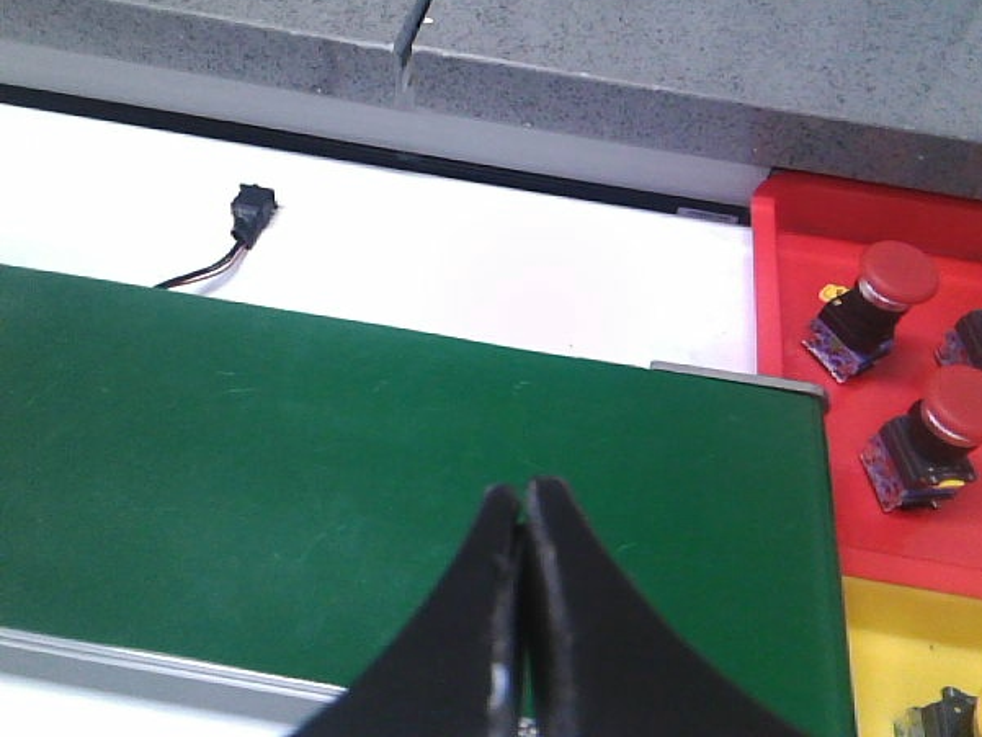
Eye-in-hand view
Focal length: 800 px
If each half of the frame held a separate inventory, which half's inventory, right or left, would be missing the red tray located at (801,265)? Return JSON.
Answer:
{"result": "left"}
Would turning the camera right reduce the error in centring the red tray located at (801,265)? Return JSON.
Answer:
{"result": "yes"}
